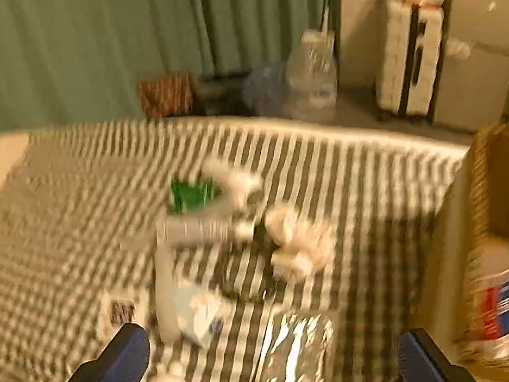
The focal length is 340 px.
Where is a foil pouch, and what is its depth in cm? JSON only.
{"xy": [297, 354], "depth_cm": 30.1}
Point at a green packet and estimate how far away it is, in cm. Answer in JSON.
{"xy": [188, 193], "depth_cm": 40.3}
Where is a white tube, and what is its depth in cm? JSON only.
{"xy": [199, 231], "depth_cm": 38.2}
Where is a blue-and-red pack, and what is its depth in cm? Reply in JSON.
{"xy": [500, 311], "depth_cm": 21.3}
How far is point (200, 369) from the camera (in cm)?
30.2
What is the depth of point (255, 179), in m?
0.405
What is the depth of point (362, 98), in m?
1.774
